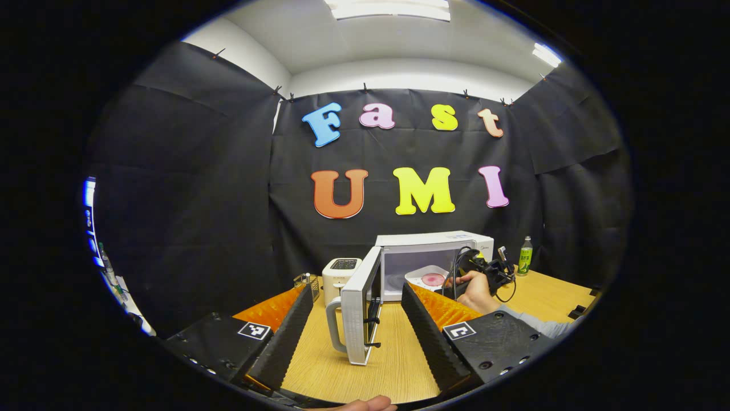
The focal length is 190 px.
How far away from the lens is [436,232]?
903 mm

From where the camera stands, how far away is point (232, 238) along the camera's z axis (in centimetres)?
68.1

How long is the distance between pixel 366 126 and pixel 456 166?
0.590 metres

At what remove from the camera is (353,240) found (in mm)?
940

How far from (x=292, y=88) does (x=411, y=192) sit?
132.0 centimetres

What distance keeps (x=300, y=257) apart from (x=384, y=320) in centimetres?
65.8

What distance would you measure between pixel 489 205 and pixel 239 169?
1351 mm

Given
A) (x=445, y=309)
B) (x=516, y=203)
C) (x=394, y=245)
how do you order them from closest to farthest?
(x=445, y=309), (x=394, y=245), (x=516, y=203)

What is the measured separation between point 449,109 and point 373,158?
2.231 ft

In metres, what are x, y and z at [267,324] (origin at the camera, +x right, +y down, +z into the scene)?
(-0.053, 0.073, 0.072)

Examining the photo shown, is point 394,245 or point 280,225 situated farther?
point 280,225

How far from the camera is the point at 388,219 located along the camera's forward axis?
944 mm

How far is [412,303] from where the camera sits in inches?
4.44

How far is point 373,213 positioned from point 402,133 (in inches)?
22.18

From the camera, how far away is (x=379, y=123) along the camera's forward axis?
3.249 ft

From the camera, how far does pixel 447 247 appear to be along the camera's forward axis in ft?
1.626

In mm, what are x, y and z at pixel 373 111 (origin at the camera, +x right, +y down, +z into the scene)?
(72, -691, 990)

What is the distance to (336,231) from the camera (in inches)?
37.21

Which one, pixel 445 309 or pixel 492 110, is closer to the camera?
pixel 445 309

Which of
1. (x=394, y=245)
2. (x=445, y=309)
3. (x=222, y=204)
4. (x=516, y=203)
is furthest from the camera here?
(x=516, y=203)

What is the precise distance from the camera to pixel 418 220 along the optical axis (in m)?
0.928

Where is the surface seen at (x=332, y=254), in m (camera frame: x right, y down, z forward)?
(-0.158, 0.278, 0.940)

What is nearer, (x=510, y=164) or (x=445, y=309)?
(x=445, y=309)
